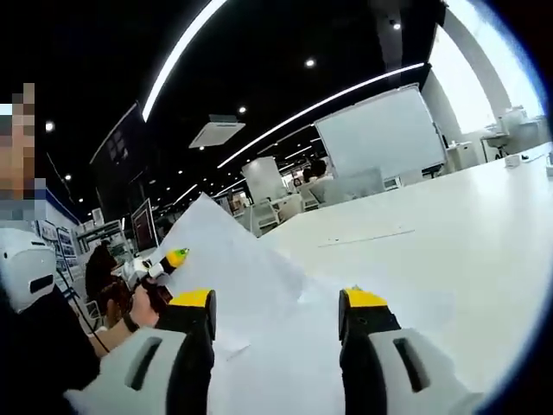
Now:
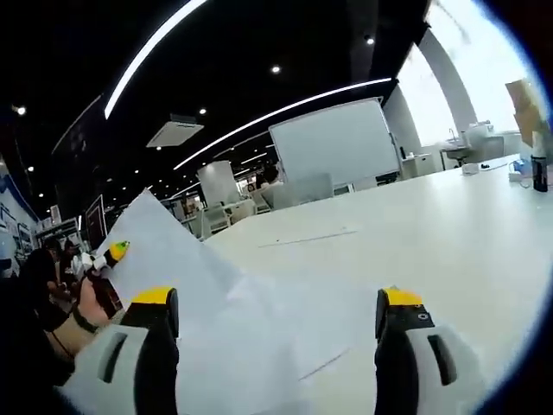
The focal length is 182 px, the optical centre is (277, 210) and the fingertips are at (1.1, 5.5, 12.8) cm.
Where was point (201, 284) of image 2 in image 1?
[268, 288]
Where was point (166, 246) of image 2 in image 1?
[228, 251]
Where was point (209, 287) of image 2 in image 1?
[276, 291]
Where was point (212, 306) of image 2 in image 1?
[278, 310]
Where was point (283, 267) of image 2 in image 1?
[346, 269]
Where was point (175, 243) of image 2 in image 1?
[237, 247]
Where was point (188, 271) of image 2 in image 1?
[252, 275]
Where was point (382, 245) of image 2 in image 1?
[437, 246]
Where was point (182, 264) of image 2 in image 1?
[245, 269]
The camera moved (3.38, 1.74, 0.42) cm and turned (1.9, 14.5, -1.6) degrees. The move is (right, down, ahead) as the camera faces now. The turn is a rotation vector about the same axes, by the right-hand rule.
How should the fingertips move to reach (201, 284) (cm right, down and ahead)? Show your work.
In image 1: (268, 288)
Lens distortion: too large to triangulate
Depth by eye ≈ 27.1 cm
Right of the camera ≈ -12.7 cm
Down from the camera ≈ 12.5 cm
From the fingertips = (right, down, depth) - fingertips = (-12.7, 12.5, 27.1) - (1.1, 5.5, 12.8) = (-13.8, 7.0, 14.3) cm
Would the fingertips close on that exact spot? no
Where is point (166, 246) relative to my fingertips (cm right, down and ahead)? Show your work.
In image 1: (228, 251)
Lens distortion: too large to triangulate
Depth by eye ≈ 28.5 cm
Right of the camera ≈ -20.3 cm
Down from the camera ≈ 6.7 cm
From the fingertips = (right, down, depth) - fingertips = (-20.3, 6.7, 28.5) - (1.1, 5.5, 12.8) = (-21.4, 1.2, 15.7) cm
Would the fingertips close on that exact spot? no
